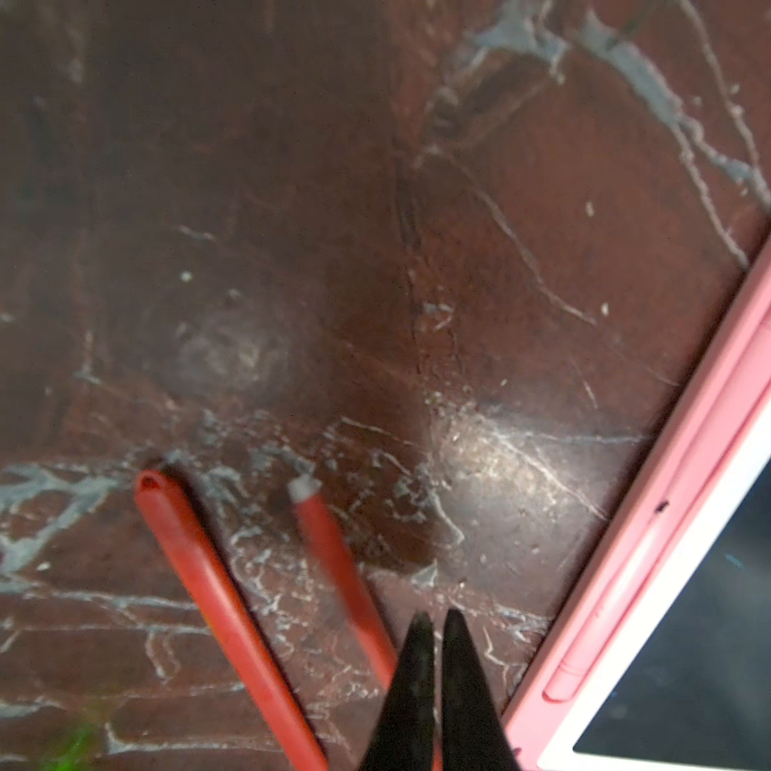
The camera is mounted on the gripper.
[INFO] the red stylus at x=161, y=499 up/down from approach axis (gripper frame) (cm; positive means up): 3
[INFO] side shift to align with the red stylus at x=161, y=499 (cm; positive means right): -6
